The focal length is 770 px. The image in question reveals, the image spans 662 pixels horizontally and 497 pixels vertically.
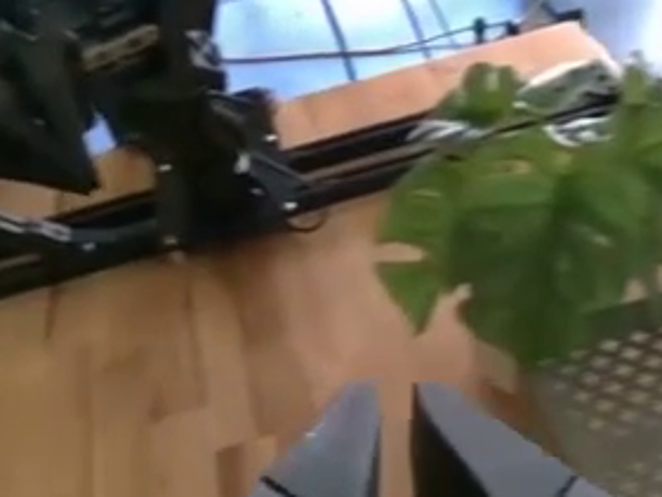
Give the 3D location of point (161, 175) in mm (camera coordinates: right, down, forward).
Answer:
(-156, -67, 705)

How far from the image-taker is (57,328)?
64.4 centimetres

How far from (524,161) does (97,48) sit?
1.189 feet

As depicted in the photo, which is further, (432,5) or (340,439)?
(432,5)

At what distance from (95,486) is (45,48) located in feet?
0.996

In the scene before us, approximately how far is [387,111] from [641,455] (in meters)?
0.512

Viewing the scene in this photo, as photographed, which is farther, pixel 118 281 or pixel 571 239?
pixel 118 281

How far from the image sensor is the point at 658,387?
1.166 ft

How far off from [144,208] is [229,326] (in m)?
0.183

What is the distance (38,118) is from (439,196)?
20.5 centimetres

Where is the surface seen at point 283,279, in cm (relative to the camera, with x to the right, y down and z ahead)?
(-4.0, 2.6, 64.1)

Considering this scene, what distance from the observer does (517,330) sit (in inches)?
14.57

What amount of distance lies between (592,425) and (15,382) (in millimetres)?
458

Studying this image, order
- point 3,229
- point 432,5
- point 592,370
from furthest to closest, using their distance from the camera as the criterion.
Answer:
1. point 432,5
2. point 3,229
3. point 592,370

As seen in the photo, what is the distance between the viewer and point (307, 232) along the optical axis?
0.677 meters

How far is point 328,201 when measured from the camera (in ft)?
2.285

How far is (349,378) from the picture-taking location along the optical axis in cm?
55.7

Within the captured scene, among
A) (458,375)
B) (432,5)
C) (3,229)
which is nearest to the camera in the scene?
(458,375)

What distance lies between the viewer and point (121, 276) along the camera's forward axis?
2.223ft

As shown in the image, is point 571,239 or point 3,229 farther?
point 3,229

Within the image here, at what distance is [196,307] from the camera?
2.084ft

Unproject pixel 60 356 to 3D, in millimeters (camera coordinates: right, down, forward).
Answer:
(-222, 89, 619)

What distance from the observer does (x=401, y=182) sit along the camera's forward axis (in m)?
0.420
